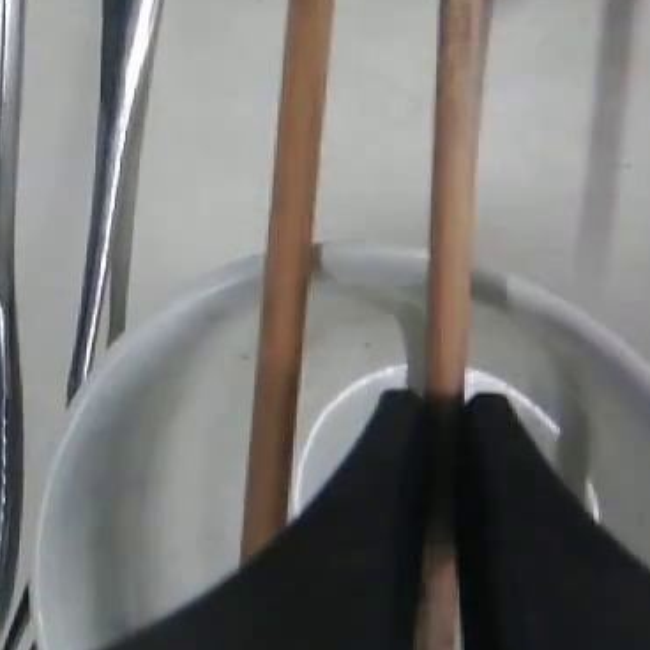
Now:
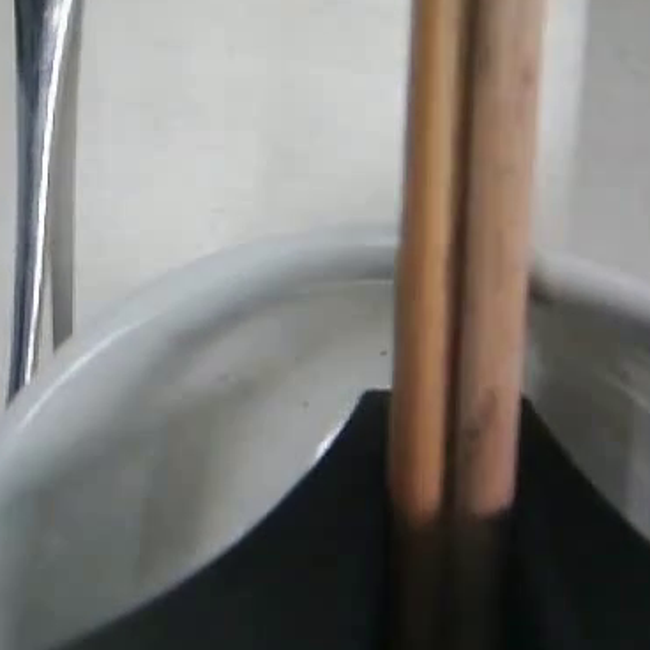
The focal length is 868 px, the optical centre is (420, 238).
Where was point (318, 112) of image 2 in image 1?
[330, 151]
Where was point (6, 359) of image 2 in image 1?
[70, 328]
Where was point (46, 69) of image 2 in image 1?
[122, 103]
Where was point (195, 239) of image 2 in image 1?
[227, 243]
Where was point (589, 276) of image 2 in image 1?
[527, 291]
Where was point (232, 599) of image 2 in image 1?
on the gripper
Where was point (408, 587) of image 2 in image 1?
moved
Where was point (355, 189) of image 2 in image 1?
[355, 213]
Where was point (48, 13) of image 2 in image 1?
[127, 60]
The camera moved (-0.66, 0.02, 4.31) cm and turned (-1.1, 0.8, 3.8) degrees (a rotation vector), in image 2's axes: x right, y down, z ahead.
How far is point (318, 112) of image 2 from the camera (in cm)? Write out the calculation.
In image 1: (330, 151)
Lens distortion: small
Without the rotation = (330, 151) rotated by (1.1, -0.8, -3.8) degrees = (311, 141)
Parallax in y = 141 - 112 = 29 px
Pixels from centre = 141 - 238 = -97 px
Depth = (focal length * move down - pixels from centre * move ahead) / parallax = (868 * 0.02 - (-97) * 4.31) / 29 = (17.36 - (-418.07)) / 29 = 435.43 / 29 = 15.0 cm
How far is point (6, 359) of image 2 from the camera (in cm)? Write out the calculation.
In image 1: (70, 328)
Lens distortion: small
Without the rotation = (70, 328) rotated by (1.1, -0.8, -3.8) degrees = (63, 335)
Parallax in x = 63 - 6 = 57 px
Pixels from centre = 63 - 420 = -357 px
Depth = (focal length * move right - pixels from centre * move ahead) / parallax = (868 * (-0.66) - (-357) * 4.31) / 57 = (-572.88 - (-1538.67)) / 57 = 965.79 / 57 = 16.9 cm
